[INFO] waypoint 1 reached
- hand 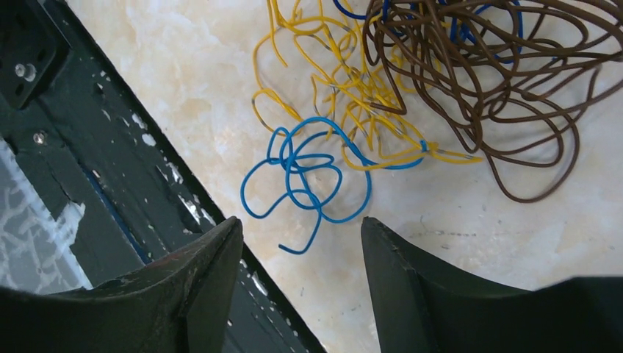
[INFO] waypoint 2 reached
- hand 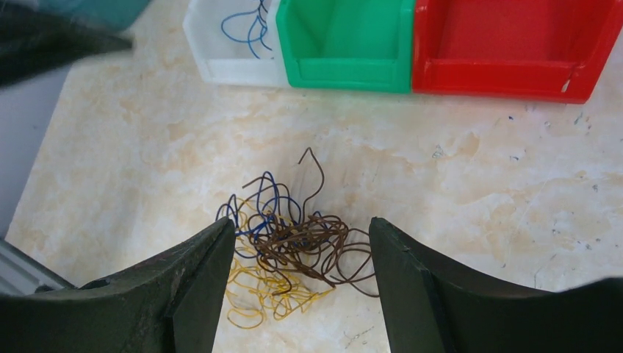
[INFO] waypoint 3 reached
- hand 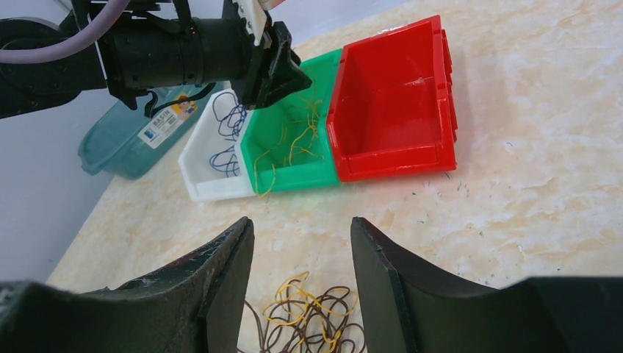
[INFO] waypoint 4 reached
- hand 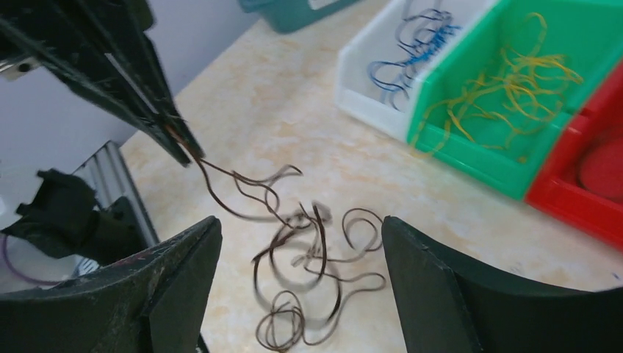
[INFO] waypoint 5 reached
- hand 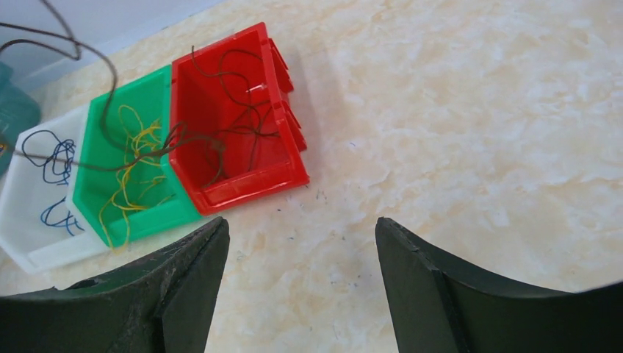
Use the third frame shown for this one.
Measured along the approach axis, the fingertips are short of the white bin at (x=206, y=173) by 9.4 inches.
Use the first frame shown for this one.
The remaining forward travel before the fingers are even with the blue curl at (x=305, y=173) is 1.7 inches.
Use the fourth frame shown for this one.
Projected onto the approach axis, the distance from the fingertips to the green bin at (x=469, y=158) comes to 4.6 inches.
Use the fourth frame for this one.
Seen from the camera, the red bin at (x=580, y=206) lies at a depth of 9.0 inches.
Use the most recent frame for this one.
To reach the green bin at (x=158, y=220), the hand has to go left.
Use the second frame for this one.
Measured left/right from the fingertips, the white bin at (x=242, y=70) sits 2.7 inches left.
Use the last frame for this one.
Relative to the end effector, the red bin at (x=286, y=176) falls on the left.
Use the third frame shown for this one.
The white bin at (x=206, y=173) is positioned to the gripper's left.
